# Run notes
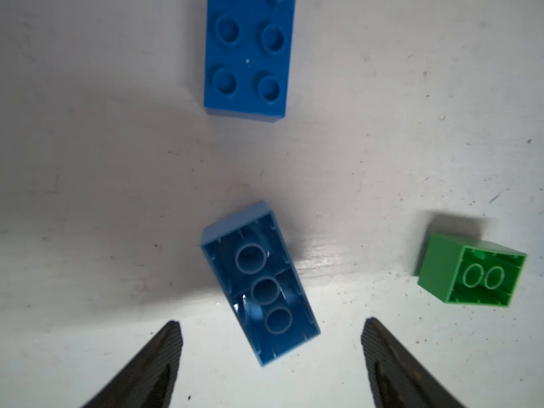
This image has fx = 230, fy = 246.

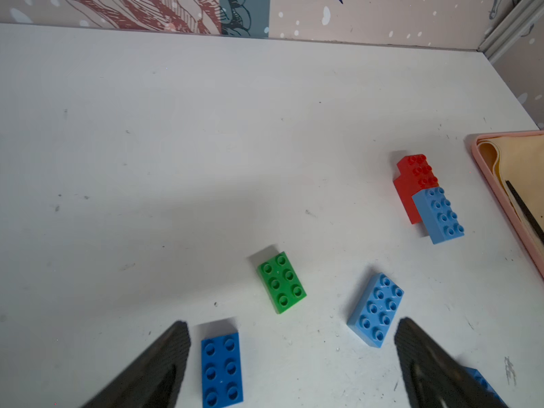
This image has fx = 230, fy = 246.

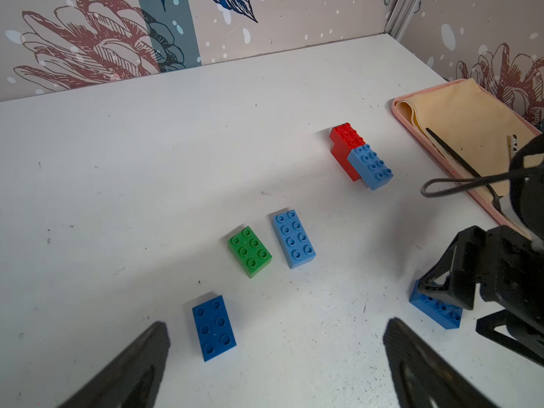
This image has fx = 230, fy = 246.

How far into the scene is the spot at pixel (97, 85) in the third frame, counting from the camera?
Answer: 16.0 inches
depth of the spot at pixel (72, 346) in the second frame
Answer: 8.2 inches
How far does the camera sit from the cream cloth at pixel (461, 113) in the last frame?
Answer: 18.7 inches
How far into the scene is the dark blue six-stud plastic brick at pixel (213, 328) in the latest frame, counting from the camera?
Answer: 9.1 inches
